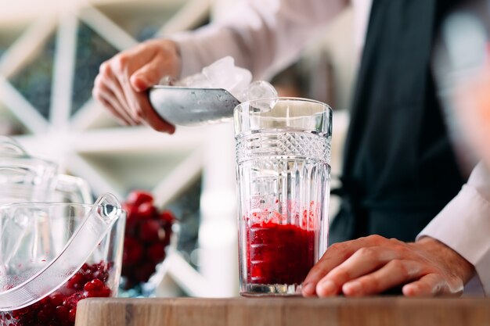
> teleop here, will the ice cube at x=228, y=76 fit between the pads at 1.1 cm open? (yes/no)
No
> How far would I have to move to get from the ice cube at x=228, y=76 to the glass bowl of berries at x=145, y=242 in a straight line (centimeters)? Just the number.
26.4
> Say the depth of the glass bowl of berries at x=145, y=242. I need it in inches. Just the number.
38.4
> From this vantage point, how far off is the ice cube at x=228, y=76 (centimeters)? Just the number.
78.2
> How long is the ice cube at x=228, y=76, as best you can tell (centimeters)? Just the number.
3.9
